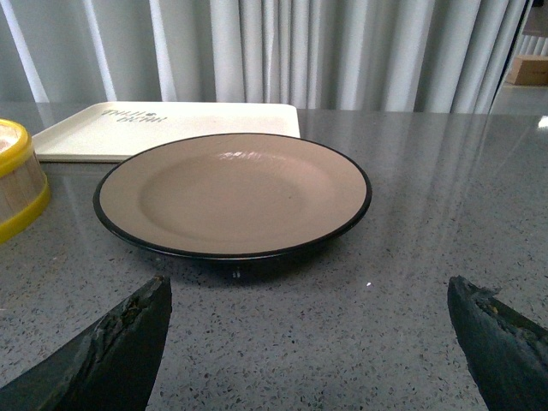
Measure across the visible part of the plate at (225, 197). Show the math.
Real size ≈ 21.0 cm
Edges: (94, 197), (370, 197)
Size in pixels = 370 − 94 = 276 px
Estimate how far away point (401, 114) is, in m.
0.69
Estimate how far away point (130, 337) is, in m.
0.08
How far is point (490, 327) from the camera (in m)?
0.08
